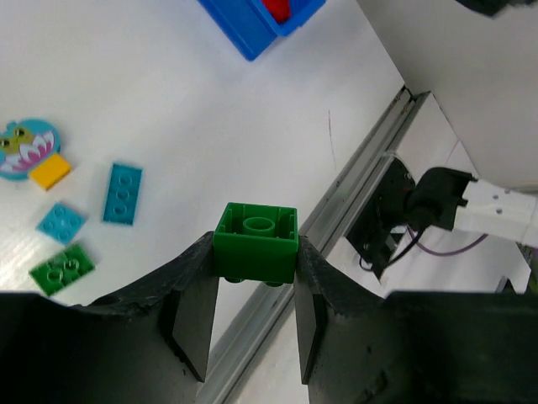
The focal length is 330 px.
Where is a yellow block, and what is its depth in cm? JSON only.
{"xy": [55, 167], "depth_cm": 31.0}
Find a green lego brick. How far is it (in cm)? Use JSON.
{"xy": [255, 237], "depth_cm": 13.1}
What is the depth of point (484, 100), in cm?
63.7
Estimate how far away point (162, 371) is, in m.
0.072
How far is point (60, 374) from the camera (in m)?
0.042
